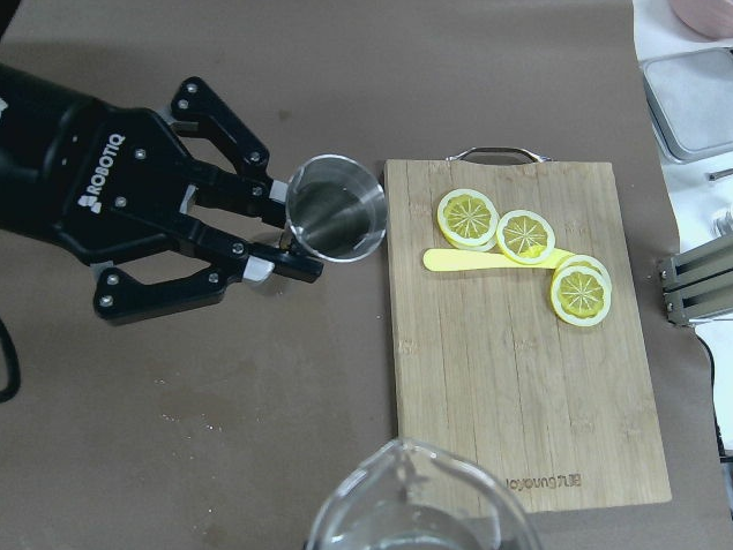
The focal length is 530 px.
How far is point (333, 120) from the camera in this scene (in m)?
0.55

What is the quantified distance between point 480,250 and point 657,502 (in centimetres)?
27.2

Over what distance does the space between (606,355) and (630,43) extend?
37.9cm

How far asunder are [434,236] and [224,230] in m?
0.20

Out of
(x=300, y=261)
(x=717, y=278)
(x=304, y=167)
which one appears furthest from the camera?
(x=717, y=278)

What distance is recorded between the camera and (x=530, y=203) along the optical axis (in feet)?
1.75

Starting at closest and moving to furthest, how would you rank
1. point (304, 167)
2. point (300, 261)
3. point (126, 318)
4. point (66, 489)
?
point (304, 167) → point (126, 318) → point (300, 261) → point (66, 489)

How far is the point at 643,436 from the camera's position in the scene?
0.48 metres

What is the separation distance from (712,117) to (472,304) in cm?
47.4

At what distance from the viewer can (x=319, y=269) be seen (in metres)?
0.28

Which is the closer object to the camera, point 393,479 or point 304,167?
point 304,167

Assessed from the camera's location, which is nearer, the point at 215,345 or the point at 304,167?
the point at 304,167

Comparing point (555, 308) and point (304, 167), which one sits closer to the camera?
point (304, 167)

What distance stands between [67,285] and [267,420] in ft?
0.70

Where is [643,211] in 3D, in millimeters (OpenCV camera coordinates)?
(291, -67, 561)

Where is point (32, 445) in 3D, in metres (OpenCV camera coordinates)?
(-0.272, 0.139, 0.434)

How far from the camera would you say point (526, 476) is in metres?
0.46

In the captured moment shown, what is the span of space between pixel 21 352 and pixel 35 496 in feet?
0.39

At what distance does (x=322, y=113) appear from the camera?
55.0 centimetres

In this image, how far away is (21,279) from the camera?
1.536 feet

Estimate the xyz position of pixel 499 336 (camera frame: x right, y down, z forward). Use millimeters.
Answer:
(122, 56, 493)

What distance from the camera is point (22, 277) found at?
0.47 meters

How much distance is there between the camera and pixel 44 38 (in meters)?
0.53
